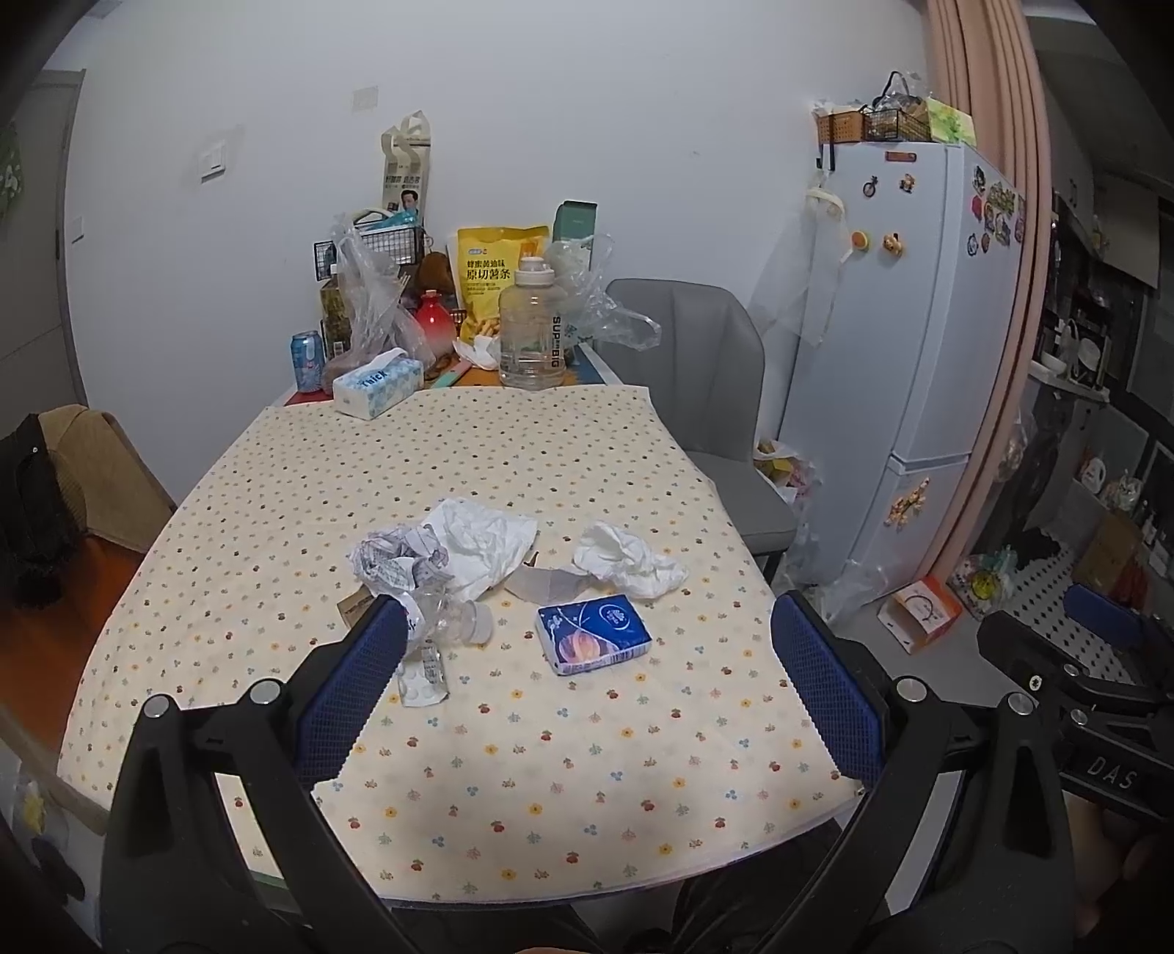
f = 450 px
If you cut out the printed paper ball and the crumpled white tissue and pasted them in a row keeping their left-to-right order, which would be leftmost, the printed paper ball or the crumpled white tissue? the printed paper ball
Which direction, right or left, in the image should the printed paper ball be carried to place it onto the crumpled white tissue? right
Which way should I slide the picture under the crop box to centre the tissue box at (378, 382), left or right? right
